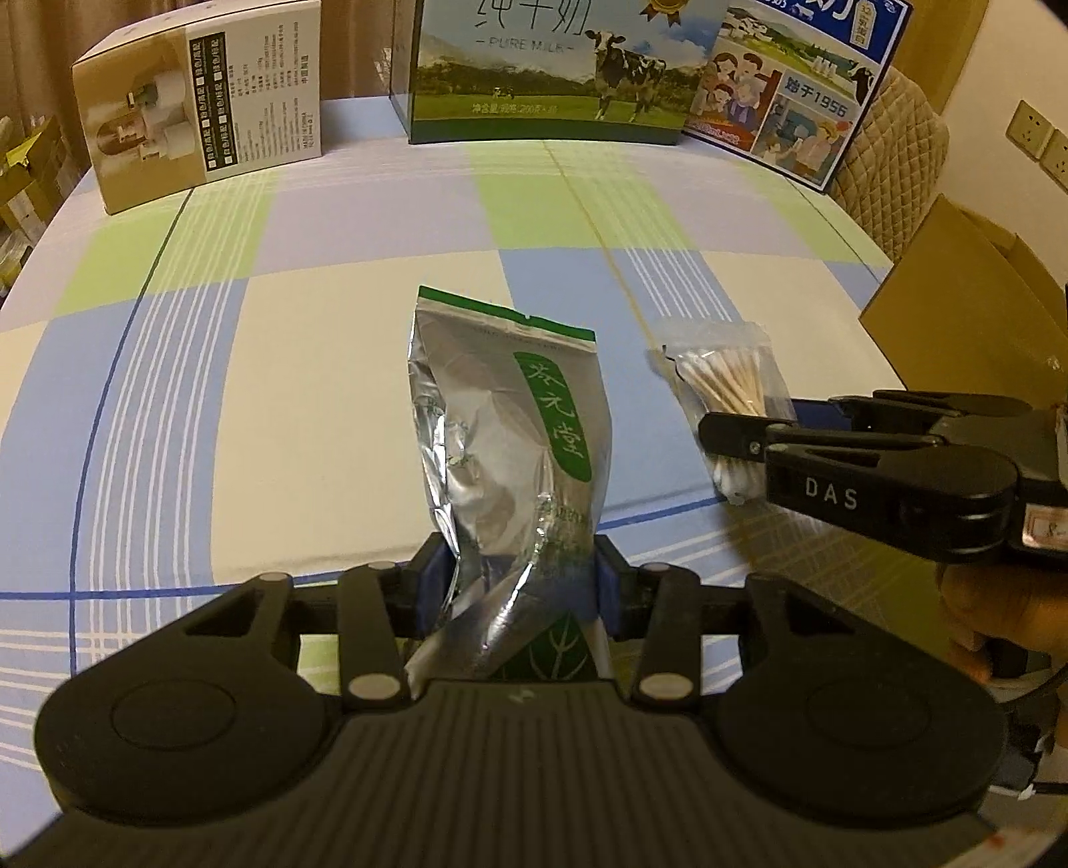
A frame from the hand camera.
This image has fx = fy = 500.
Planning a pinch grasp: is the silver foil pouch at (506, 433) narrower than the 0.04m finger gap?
No.
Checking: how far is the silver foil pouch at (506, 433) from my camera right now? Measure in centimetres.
14.5
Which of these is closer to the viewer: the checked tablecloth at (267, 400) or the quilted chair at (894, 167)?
checked tablecloth
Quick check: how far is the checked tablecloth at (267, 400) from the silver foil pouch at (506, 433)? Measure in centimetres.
12.3
